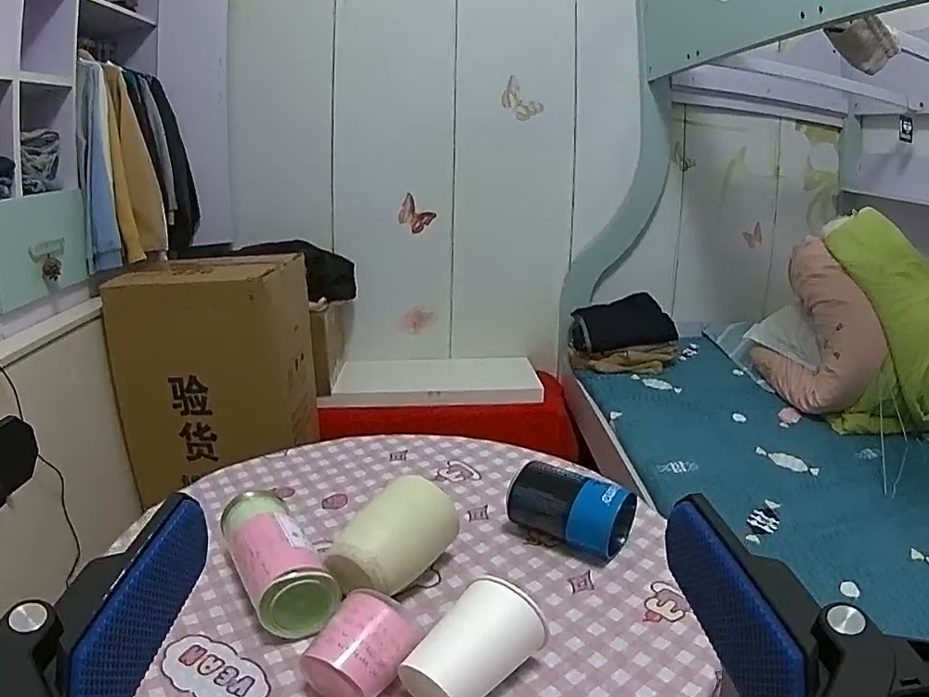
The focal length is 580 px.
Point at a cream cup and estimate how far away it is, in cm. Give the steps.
Pixel: (393, 534)
Edge pixels: (360, 508), (422, 573)
Size in the image = √((422 - 360)² + (573 - 508)²) = 90 px
Actual size ≈ 7.4 cm
Depth = focal length · actual size / size in the image = 580 · 7.4 / 90 = 47.7 cm
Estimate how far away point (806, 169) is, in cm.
177.7
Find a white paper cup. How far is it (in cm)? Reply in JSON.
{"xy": [474, 646], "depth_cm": 32.9}
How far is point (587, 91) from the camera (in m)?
1.741
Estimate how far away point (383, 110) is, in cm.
175.9
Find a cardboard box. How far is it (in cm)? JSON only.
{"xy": [215, 374], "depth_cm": 123.7}
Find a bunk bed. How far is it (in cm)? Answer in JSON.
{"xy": [851, 458], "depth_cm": 109.6}
